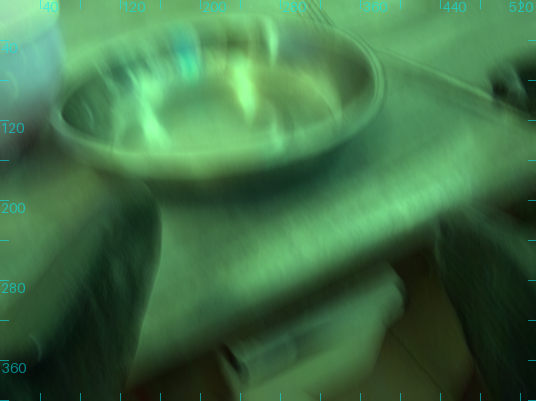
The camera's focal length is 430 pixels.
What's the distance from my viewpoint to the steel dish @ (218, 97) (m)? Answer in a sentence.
The steel dish @ (218, 97) sits 0.240m from the camera.

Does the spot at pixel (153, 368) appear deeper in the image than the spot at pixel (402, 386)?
no

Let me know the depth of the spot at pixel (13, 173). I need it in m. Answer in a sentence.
Looking through the camera, the spot at pixel (13, 173) is about 0.201m away.

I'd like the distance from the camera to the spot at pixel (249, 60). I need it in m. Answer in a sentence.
The spot at pixel (249, 60) lies at roughly 0.252m from the camera.

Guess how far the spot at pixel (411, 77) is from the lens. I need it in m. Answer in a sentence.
The estimated depth of the spot at pixel (411, 77) from the camera is 0.254m.

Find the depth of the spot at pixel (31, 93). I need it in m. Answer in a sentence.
The estimated depth of the spot at pixel (31, 93) from the camera is 0.192m.

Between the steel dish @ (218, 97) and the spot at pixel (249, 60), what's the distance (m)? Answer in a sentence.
Measured in 3D, the distance from the steel dish @ (218, 97) to the spot at pixel (249, 60) is 0.033m.

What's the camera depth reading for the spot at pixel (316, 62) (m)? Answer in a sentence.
By my estimate, the spot at pixel (316, 62) is 0.241m from the camera.

